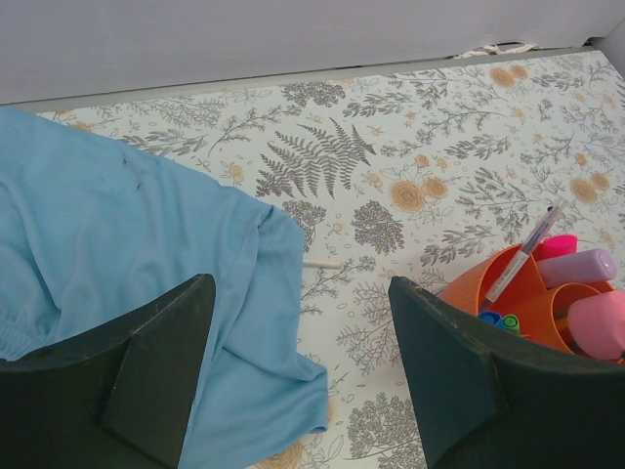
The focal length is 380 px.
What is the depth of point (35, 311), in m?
0.284
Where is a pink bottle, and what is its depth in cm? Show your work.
Location: (591, 266)
Edge pixels: (575, 253), (579, 283)
Span in the image = sqrt((579 - 575)**2 + (283 - 253)**2) = 30 px
Actual span ~ 2.2 cm
Depth = focal length * actual span / span in the image = 380 * 2.2 / 30 = 27.9 cm
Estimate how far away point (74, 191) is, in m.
0.336
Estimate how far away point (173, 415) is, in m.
0.105
